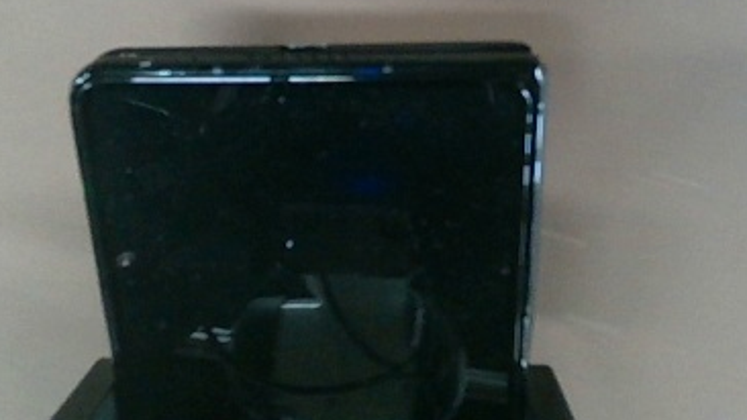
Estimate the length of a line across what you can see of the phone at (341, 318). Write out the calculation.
Actual span ≈ 6.8 cm
Opposite edges: (107, 318), (529, 318)
Span in pixels = 529 − 107 = 422 px
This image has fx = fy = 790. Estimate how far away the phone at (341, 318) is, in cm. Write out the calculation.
Distance = focal length × actual span / span in pixels = 790 × 6.8 / 422 = 12.7 cm
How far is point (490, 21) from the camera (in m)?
0.17
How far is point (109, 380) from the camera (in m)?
0.14
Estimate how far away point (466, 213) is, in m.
0.12
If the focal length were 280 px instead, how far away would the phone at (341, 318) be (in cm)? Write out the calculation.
Distance = focal length × actual span / span in pixels = 280 × 6.8 / 422 = 4.5 cm
